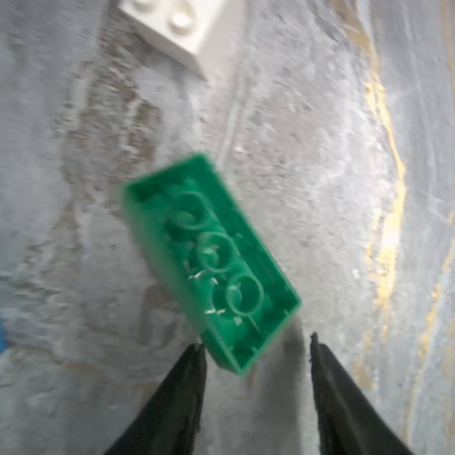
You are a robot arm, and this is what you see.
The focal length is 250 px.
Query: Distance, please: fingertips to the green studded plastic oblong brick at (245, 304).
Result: Roughly 2.4 centimetres
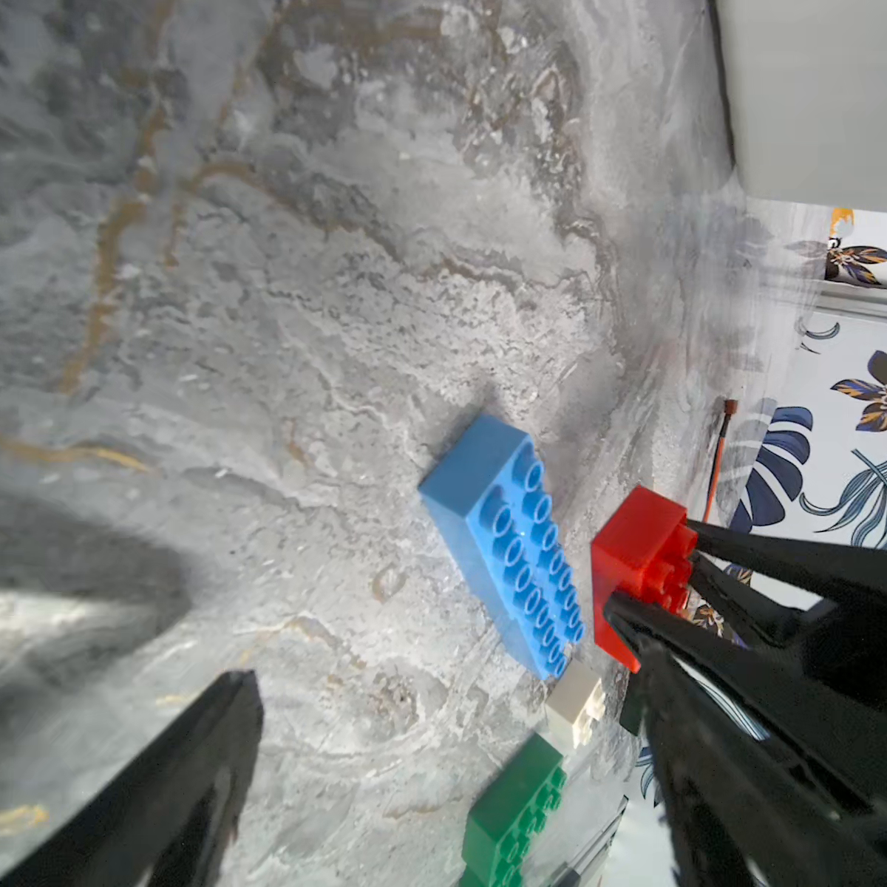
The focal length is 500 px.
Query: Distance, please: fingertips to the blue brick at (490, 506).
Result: Roughly 5.2 centimetres
